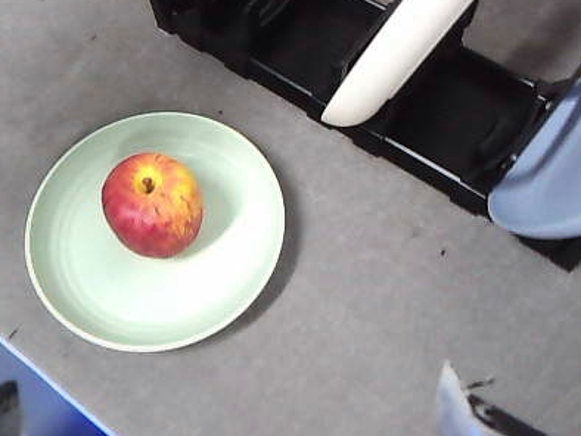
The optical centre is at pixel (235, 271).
Prompt: xyz of the apple relative to the camera, in millimeters, axes x right, y forward, z up.
Response: (-56, 457, 45)

